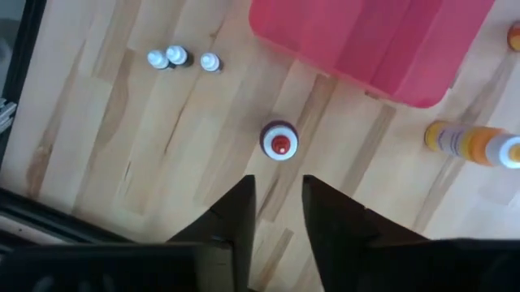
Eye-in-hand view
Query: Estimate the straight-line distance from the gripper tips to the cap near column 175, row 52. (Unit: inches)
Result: 7.8 inches
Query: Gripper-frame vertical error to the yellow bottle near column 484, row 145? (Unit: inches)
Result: down: 0.9 inches
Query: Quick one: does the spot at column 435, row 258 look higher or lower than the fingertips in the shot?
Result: lower
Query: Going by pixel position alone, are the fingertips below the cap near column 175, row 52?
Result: yes
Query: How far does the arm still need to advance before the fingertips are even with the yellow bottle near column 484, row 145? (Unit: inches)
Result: 4.5 inches
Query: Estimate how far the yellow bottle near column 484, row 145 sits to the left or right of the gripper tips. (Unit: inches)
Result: right: 7.2 inches
